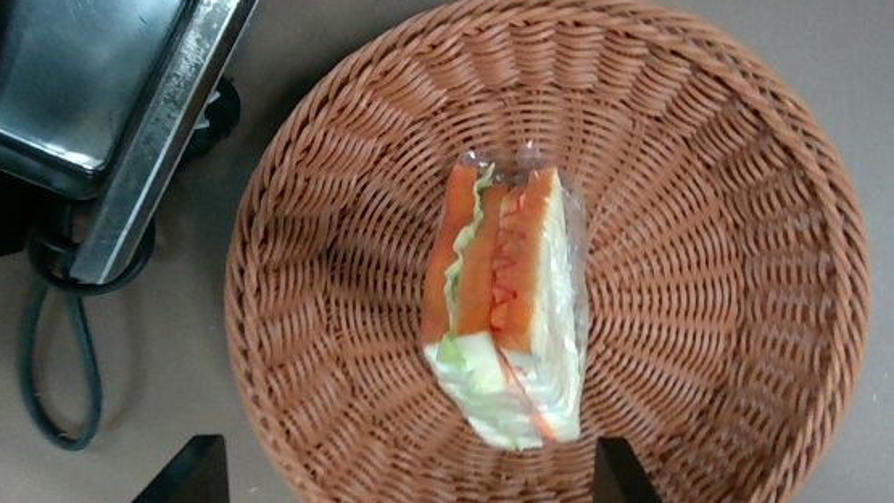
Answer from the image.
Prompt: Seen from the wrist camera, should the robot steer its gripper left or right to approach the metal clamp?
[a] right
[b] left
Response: b

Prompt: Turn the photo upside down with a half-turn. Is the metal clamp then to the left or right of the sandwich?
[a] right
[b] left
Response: a

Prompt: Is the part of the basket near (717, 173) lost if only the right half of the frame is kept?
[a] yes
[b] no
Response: b

